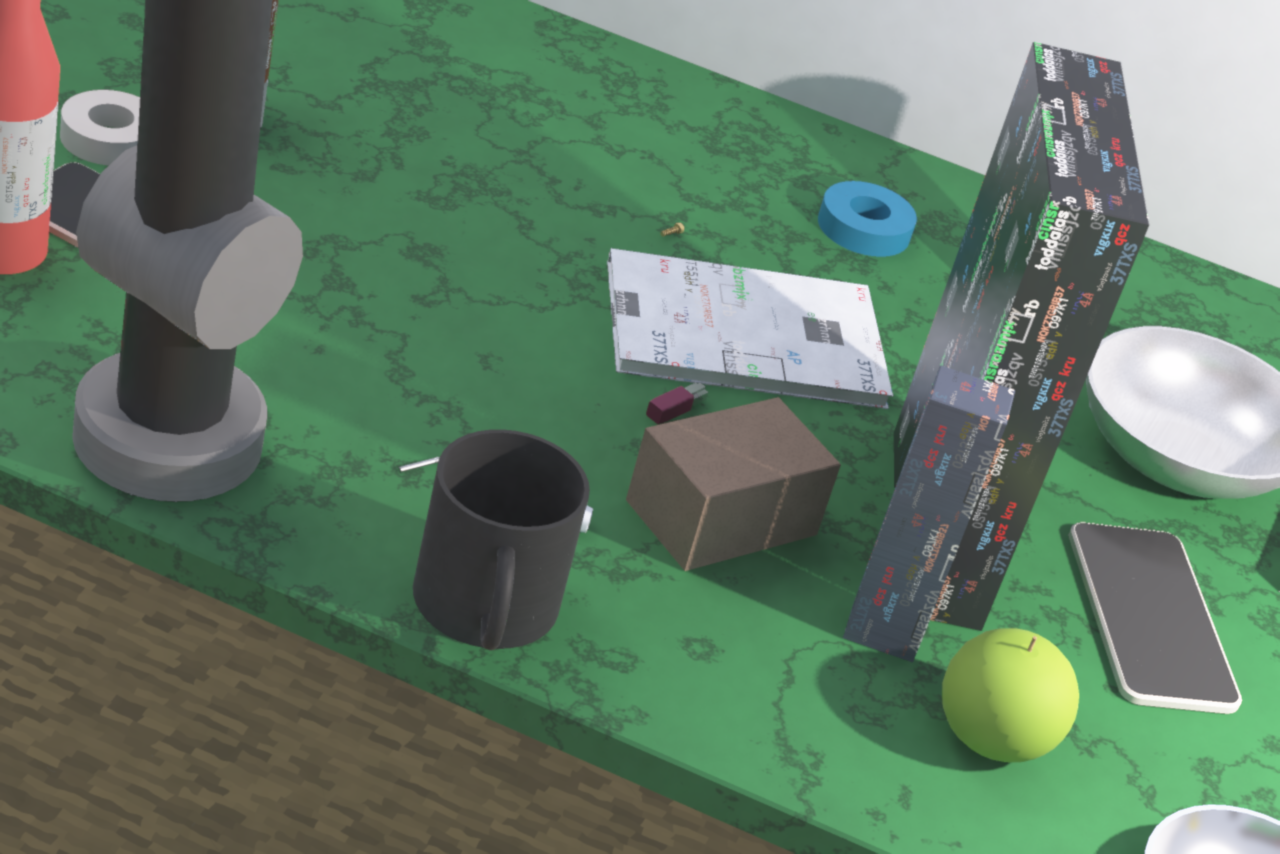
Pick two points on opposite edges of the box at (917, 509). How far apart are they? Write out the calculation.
Real span ≈ 4.5 cm
Opposite edges: (891, 500), (965, 527)
Span in the image = √((965 - 891)² + (527 - 500)²) = 79 px
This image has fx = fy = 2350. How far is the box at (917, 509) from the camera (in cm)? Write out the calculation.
Distance = focal length × real span / span in the image = 2350 × 4.5 / 79 = 133.9 cm
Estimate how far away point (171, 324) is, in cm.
131.7
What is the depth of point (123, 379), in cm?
136.0
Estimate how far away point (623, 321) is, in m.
1.591
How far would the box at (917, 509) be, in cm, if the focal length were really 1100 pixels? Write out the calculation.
Distance = focal length × real span / span in the image = 1100 × 4.5 / 79 = 62.7 cm
